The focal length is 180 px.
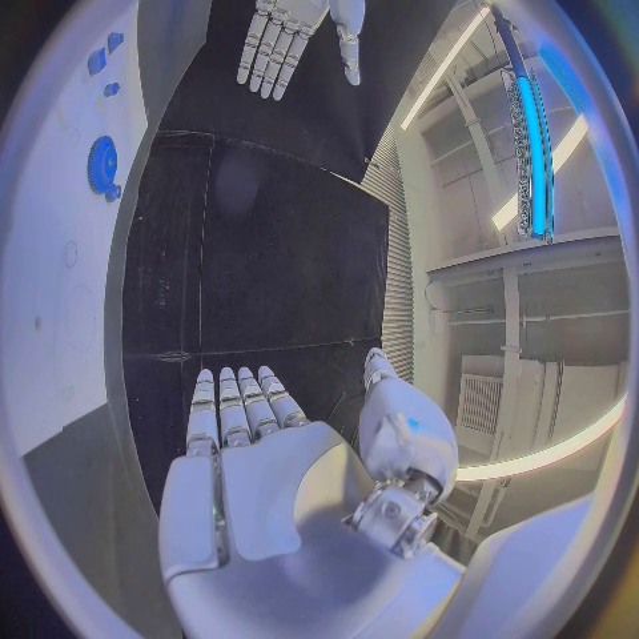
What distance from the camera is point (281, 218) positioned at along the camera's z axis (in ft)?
2.281

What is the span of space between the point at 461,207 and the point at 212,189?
2.492 meters

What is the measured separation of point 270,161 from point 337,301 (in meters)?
0.599

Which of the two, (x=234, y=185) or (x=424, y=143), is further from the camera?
(x=424, y=143)

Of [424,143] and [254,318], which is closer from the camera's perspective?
[254,318]

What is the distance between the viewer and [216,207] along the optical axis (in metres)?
0.554

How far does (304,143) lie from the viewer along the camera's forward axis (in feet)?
2.287

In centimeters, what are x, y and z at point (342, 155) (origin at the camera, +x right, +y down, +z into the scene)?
(16.0, -71.6, 82.4)

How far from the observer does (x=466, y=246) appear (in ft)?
5.118

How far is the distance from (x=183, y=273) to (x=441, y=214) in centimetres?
260.7

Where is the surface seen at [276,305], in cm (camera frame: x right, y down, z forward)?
(-14.8, -4.4, 71.1)

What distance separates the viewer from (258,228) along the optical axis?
648 mm

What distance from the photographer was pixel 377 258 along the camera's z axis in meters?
1.040

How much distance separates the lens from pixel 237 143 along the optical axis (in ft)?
1.828

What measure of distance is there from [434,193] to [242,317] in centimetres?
251.5

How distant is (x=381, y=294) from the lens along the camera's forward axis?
107.0 cm
